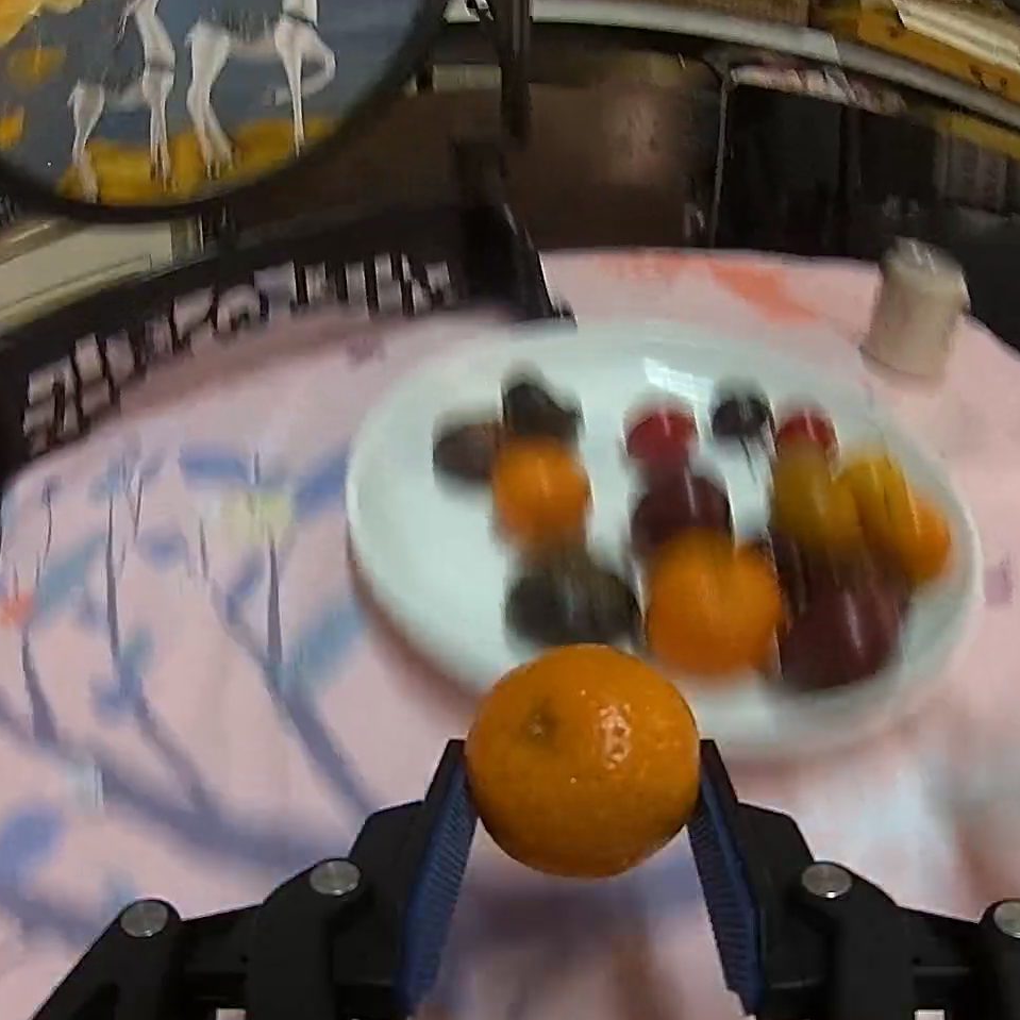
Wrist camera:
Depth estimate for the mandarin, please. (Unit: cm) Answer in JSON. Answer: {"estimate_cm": 9.7}
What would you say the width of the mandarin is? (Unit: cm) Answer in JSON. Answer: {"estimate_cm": 3.8}
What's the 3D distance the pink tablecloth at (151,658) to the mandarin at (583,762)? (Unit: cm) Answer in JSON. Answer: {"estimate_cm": 19.7}
